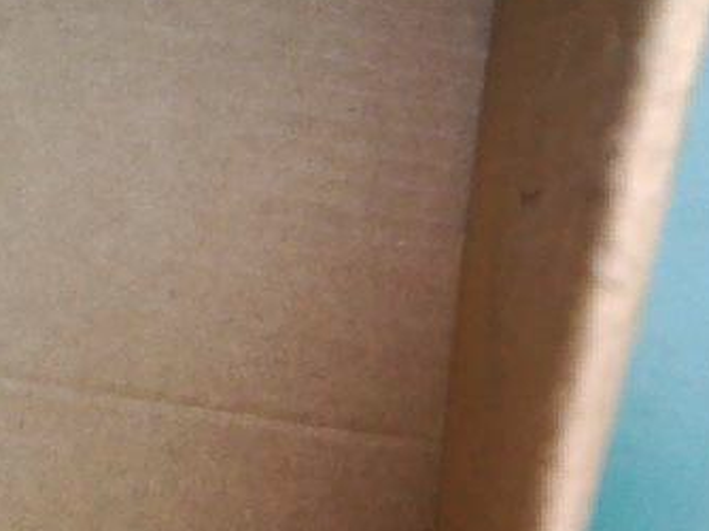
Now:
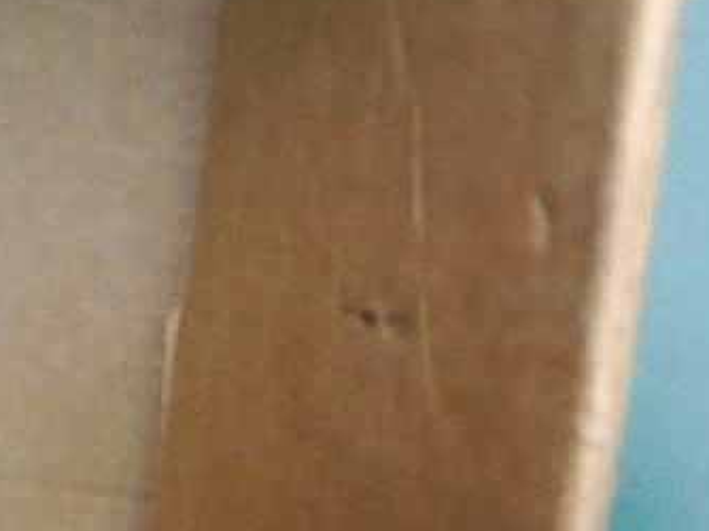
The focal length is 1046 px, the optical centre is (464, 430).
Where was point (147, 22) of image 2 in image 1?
out of view
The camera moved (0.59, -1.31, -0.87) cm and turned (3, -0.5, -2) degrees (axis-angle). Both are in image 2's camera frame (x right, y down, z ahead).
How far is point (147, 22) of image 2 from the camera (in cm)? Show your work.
Same point in image 1: out of view, so can't triangulate
Depth by eye ≈ 17.3 cm
